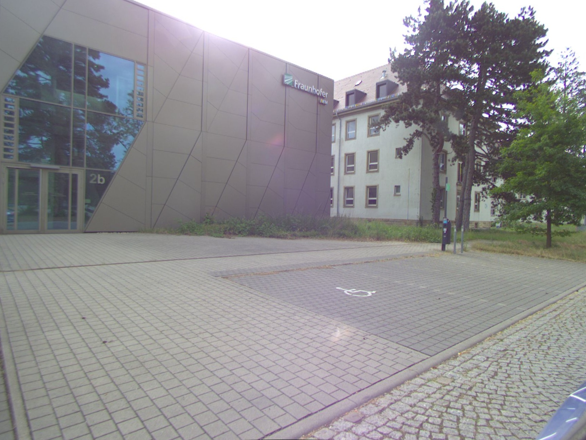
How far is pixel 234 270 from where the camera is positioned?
8.55 metres

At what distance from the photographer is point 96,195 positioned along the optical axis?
49.6ft

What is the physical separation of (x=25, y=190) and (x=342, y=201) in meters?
30.1

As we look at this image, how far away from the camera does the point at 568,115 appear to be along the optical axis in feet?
51.7

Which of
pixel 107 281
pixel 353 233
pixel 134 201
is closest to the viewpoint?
pixel 107 281

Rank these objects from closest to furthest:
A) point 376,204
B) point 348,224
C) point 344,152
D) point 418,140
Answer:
point 348,224
point 418,140
point 376,204
point 344,152

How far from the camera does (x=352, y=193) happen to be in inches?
1612

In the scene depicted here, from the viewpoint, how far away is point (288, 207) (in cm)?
2224

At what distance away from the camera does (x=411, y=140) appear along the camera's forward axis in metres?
31.4

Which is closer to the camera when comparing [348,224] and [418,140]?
[348,224]

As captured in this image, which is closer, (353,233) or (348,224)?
(353,233)

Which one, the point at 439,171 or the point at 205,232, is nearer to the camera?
the point at 205,232

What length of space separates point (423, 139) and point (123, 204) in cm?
2606

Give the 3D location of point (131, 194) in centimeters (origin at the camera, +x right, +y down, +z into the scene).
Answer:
(-718, -109, 1608)

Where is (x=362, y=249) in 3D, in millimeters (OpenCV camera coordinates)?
(2726, 1094, 14318)

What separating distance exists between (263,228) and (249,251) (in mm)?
5547

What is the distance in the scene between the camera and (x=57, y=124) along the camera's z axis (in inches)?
1349

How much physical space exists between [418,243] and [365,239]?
2555 millimetres

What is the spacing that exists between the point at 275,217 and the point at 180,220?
473cm

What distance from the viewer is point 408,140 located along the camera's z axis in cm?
3171

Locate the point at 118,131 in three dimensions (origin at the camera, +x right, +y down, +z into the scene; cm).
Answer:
(-1786, -869, 3694)

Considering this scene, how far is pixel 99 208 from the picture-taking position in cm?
1522

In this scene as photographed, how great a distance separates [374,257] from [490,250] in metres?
7.53
